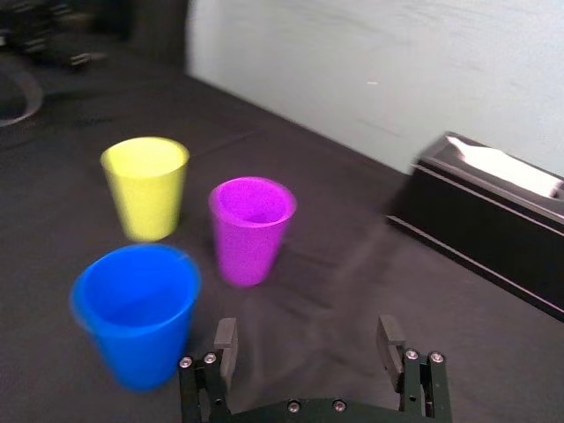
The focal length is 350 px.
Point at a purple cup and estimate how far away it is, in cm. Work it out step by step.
Pixel: (253, 209)
Edges: (252, 177), (252, 285)
Apparent span = 285 - 177 = 108 px
Actual span ≈ 9.5 cm
Depth = focal length * actual span / apparent span = 350 * 9.5 / 108 = 30.8 cm
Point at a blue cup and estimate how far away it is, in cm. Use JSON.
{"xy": [134, 297], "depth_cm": 23.4}
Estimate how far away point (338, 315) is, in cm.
30.7
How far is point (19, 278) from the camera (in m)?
0.277
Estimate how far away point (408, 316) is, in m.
0.320
